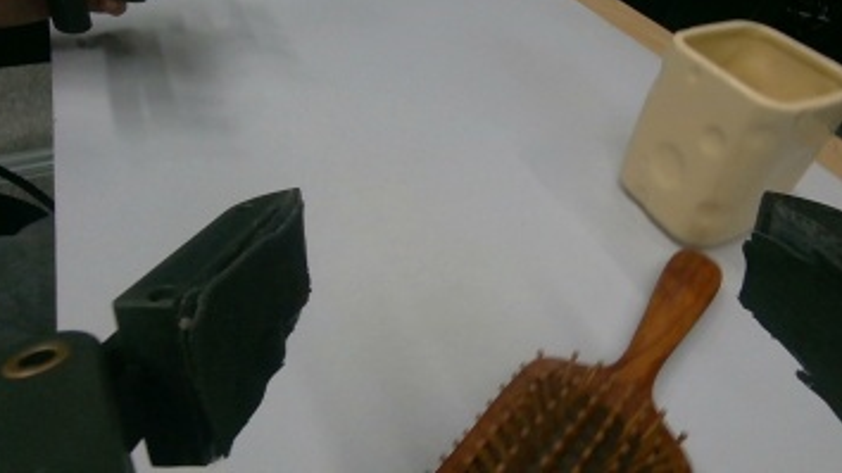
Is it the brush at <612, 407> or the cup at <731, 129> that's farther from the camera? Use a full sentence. Of the brush at <612, 407> and the cup at <731, 129>, the one sitting further away is the cup.
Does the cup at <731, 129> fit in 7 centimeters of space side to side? Nope
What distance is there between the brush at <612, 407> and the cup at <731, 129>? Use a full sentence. The direct distance between the brush at <612, 407> and the cup at <731, 129> works out to 15.0 centimeters.
